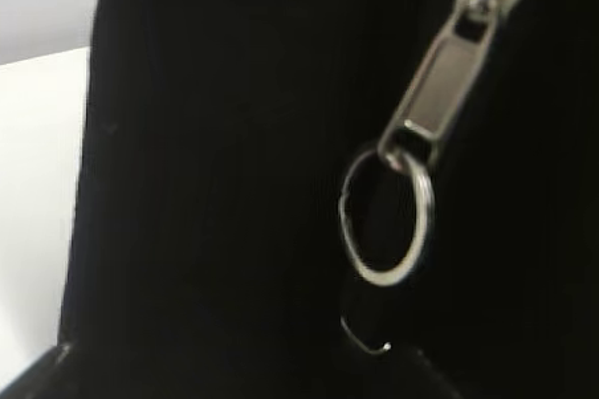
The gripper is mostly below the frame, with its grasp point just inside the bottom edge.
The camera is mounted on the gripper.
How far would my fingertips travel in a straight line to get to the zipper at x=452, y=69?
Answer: 6.6 cm
